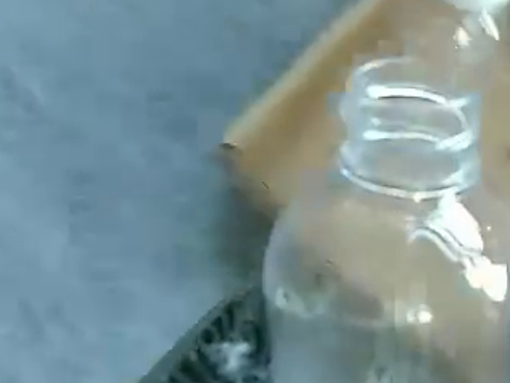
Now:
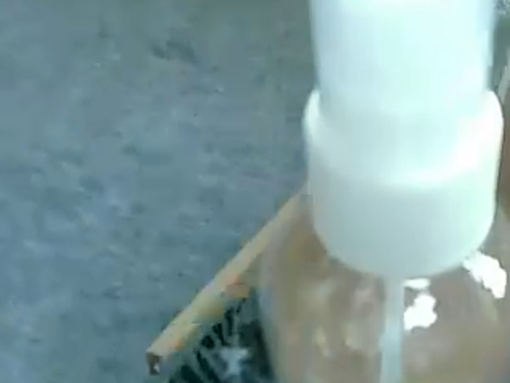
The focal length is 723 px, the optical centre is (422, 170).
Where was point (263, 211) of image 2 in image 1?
[299, 18]
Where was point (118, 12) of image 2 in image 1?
out of view
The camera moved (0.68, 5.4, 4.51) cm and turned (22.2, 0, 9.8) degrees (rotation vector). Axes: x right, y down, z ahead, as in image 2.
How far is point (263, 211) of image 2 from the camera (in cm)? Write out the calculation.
Match in image 1: (299, 18)
Lens distortion: small
With the camera's turn undone = (299, 18) rotated by (-22.2, 0, -9.8) degrees = (299, 324)
Shift in y = 324 - 211 = 113 px
Pixels from centre = 324 - 170 = 154 px
Depth = (focal length × move down - pixels from centre × move ahead) / shift = (723 × 5.4 - 154 × 4.51) / 113 = (3904.2 - 694.54) / 113 = 3209.66 / 113 = 28.4 cm
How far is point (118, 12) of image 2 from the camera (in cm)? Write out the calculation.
Match in image 1: out of view, so can't triangulate
Depth ≈ 36.3 cm
